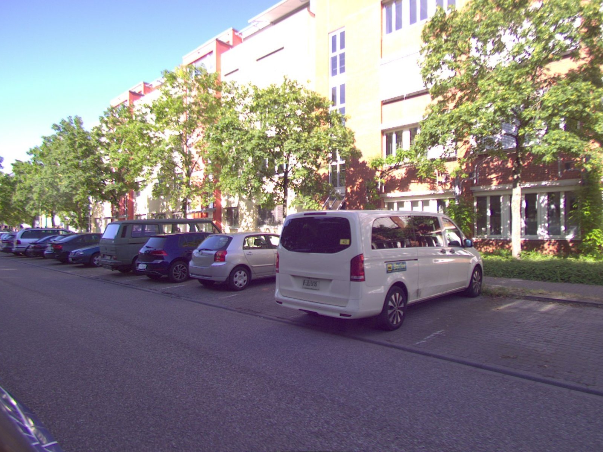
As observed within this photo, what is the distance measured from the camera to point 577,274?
31.0 ft

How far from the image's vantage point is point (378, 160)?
58.6 ft

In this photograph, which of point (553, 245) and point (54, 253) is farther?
point (54, 253)

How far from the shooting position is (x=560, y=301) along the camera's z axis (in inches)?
288

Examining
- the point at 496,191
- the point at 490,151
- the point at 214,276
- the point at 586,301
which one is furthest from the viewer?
the point at 496,191

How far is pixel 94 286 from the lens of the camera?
1128 cm

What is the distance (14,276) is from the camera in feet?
46.0

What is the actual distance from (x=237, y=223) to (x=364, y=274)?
23880 millimetres

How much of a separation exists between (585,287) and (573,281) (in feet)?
3.05

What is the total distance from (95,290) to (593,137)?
13.8 m

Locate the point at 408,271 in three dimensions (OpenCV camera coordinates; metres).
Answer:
(1.70, 0.69, 5.88)

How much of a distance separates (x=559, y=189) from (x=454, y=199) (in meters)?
4.20

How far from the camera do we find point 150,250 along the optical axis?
11250 mm

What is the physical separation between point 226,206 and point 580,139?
23.7 m

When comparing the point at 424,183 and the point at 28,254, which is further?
the point at 28,254

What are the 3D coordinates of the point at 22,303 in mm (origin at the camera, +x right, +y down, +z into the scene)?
(-6026, 1623, 8415)

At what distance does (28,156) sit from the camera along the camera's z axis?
45310mm

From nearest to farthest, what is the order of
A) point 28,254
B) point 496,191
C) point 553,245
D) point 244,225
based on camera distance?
1. point 553,245
2. point 496,191
3. point 28,254
4. point 244,225

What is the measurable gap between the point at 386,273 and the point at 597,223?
1107cm

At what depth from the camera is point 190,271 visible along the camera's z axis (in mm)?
9983

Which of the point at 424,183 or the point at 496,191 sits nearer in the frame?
the point at 496,191

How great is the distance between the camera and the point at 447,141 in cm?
1012

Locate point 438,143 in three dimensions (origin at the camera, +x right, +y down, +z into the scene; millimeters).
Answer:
(4037, -2367, 10921)
